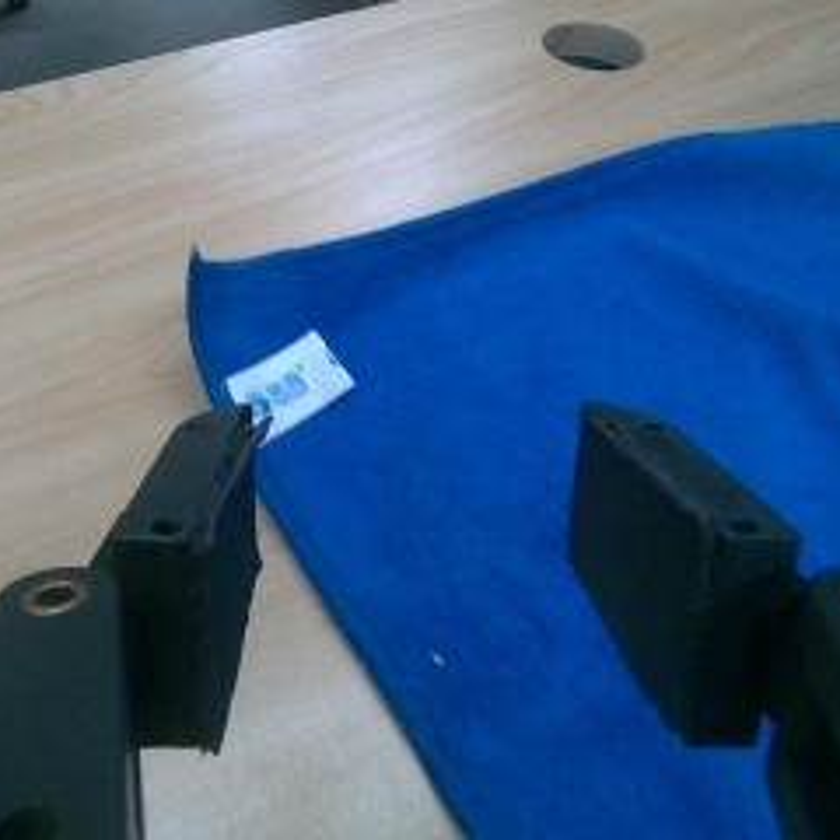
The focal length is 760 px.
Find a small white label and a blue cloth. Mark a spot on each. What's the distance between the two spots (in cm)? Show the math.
Small white label: pixel (295, 379), depth ≈ 22.0 cm
Blue cloth: pixel (771, 285), depth ≈ 26.1 cm
Difference across the image ≈ 16.6 cm
Depth difference = 26.1 - 22.0 = 4.1 cm
Distance = sqrt(difference across the image^2 + depth difference^2) = sqrt(16.6^2 + 4.1^2) = 17.1 cm
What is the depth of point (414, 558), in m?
0.193
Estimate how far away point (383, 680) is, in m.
0.173
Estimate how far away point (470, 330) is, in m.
0.243
